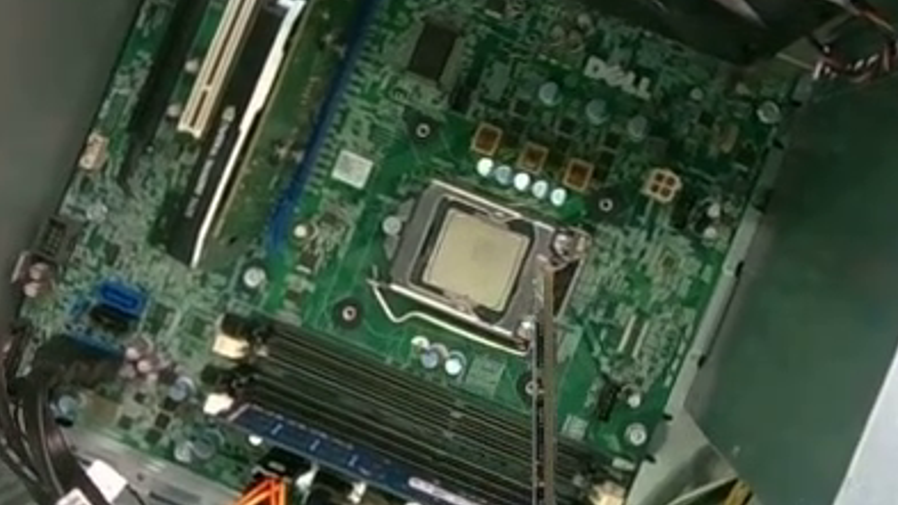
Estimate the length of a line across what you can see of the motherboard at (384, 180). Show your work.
True size ≈ 24.3 cm
Edge pixels: (119, 62), (703, 324)
Size in pixels = sqrt((703 - 119)^2 + (324 - 62)^2) = 640 px
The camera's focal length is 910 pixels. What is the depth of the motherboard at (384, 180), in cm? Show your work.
Depth = focal length * true size / size in pixels = 910 * 24.3 / 640 = 34.6 cm
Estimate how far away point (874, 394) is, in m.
0.20
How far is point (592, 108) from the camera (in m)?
0.33
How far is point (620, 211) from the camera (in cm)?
34.1
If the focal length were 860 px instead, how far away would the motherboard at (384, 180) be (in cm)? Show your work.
Depth = focal length * true size / size in pixels = 860 * 24.3 / 640 = 32.7 cm
